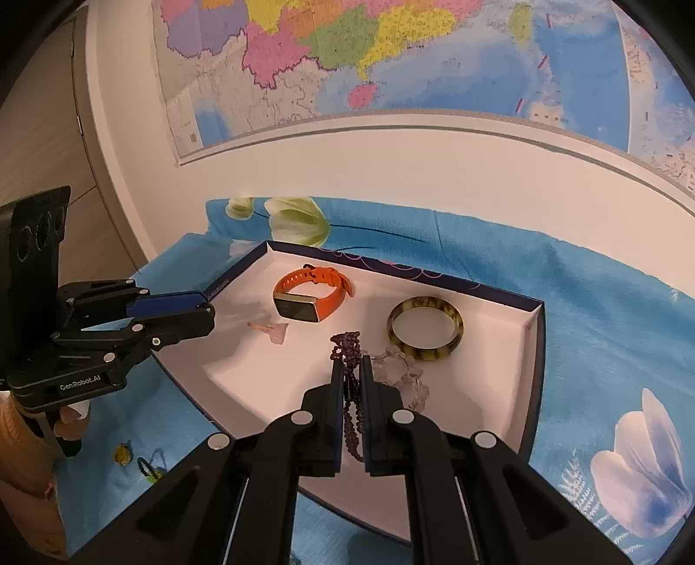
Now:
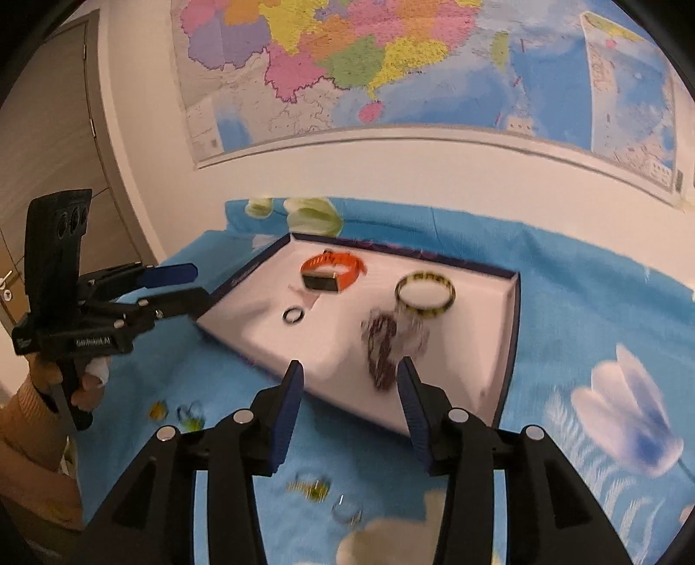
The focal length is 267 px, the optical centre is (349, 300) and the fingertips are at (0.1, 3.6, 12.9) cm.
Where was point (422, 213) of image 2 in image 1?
[423, 218]
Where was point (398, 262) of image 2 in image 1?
[392, 282]
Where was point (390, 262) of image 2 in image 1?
[383, 281]
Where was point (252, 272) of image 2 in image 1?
[219, 293]
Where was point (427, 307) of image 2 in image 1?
[427, 346]
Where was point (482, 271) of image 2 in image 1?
[496, 298]
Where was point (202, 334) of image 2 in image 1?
[163, 369]
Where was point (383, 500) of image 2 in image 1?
out of view
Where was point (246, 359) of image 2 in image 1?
[199, 408]
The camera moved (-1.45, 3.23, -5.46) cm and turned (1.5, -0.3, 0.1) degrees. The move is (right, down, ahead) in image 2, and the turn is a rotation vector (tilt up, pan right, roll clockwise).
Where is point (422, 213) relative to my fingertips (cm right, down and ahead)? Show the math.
In image 1: (423, 218)
Lens distortion: too large to triangulate
Estimated depth: about 32.6 cm
Right of the camera: about 9.5 cm
Down from the camera: about -11.3 cm
From the fingertips = (right, down, depth) - fingertips = (9.5, -11.3, 32.6) - (0.1, 3.6, 12.9) = (9.4, -14.9, 19.7) cm
Would the fingertips close on that exact spot? no
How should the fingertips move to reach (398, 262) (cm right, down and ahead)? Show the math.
In image 1: (392, 282)
Lens distortion: small
Corrected for the turn = (392, 282) rotated by (-1.5, 0.3, -0.1) degrees = (393, 289)
Parallax in y = 289 - 262 = 27 px
Pixels from centre = 289 - 300 = -11 px
Depth = (focal length * move down - pixels from centre * move ahead) / parallax = (267 * 3.23 - (-11) * (-5.46)) / 27 = (862.41 - 60.06) / 27 = 802.35 / 27 = 29.7 cm
Right of the camera = (x - centre x) * depth / focal length = (398 - 349) * 29.7 / 267 = 5.5 cm
Down from the camera = (y - centre y) * depth / focal length = (262 - 300) * 29.7 / 267 = -4.2 cm
From the fingertips = (right, down, depth) - fingertips = (5.5, -4.2, 29.7) - (0.1, 3.6, 12.9) = (5.4, -7.8, 16.8) cm
Would the fingertips close on that exact spot? no
